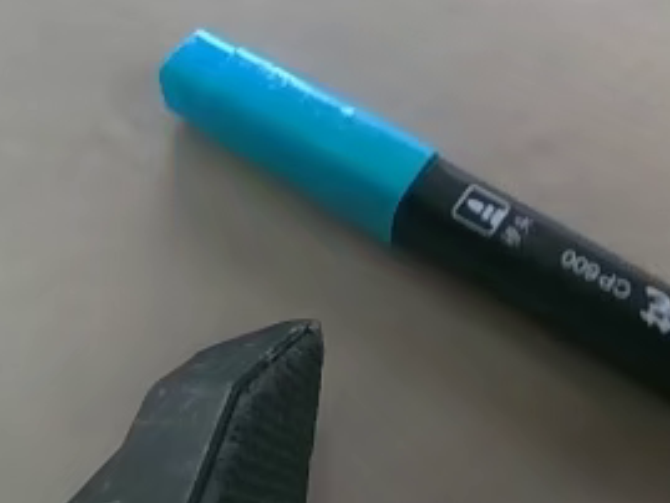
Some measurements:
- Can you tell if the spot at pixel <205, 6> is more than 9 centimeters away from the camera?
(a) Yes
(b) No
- (a) Yes
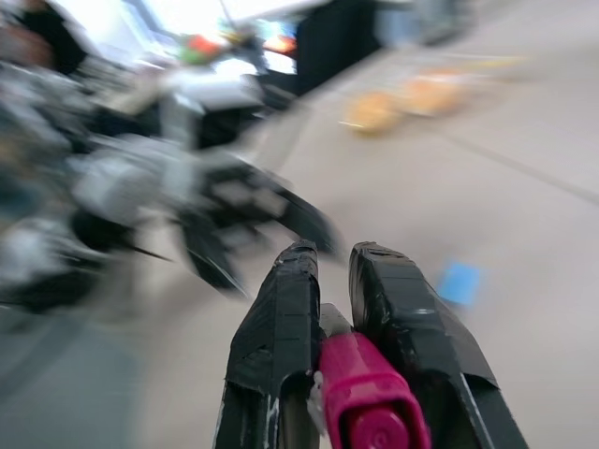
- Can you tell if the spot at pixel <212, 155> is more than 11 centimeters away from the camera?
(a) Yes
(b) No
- (a) Yes
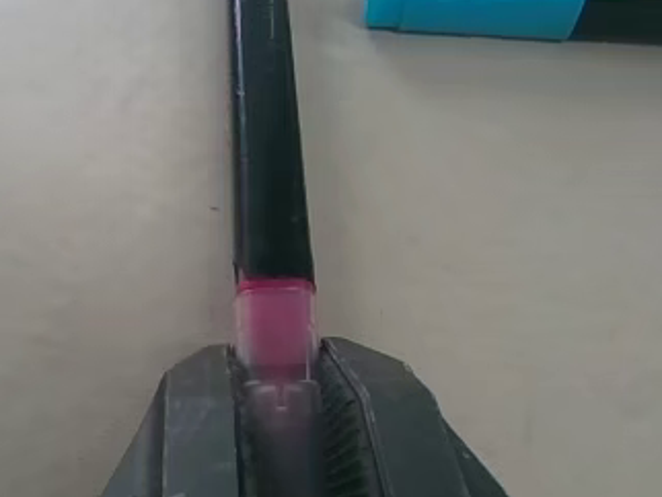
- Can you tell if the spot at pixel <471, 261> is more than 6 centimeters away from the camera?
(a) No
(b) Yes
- (b) Yes
